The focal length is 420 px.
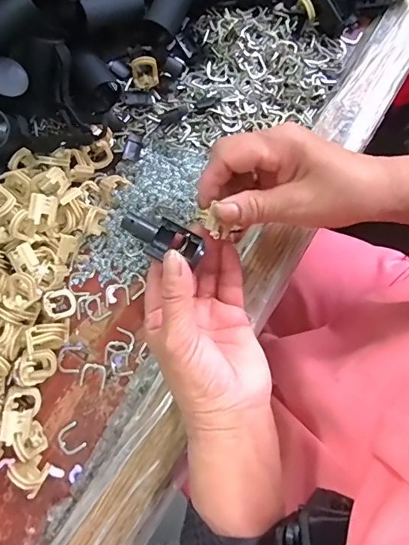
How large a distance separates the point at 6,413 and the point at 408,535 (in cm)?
24.5

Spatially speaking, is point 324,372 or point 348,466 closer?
point 348,466

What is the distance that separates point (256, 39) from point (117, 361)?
0.952 ft

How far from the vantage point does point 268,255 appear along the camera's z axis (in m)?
0.32

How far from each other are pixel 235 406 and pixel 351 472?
0.284 ft

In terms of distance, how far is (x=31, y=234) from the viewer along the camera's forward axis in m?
0.31

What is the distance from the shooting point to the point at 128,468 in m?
0.30

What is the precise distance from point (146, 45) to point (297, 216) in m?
0.22

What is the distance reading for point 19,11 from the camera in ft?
0.86

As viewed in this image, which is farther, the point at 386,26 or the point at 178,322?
the point at 386,26

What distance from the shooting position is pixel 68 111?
0.31m

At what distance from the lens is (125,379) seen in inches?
12.85

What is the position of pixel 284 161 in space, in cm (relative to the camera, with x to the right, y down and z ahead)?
(4.6, -6.5, 24.2)

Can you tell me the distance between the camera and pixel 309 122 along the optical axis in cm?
34.9

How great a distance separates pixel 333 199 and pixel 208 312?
11.0 cm

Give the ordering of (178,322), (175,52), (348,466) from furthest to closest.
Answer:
(175,52), (348,466), (178,322)

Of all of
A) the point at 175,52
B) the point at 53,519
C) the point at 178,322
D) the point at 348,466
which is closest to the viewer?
the point at 178,322

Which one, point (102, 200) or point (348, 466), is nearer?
point (348, 466)

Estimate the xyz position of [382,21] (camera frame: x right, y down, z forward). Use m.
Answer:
(0.156, -0.220, 0.352)

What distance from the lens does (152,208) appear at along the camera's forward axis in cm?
32.2

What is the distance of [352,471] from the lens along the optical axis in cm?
27.4

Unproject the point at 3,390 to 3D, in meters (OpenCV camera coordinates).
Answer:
(-0.146, 0.083, 0.315)

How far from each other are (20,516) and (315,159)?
0.31 m
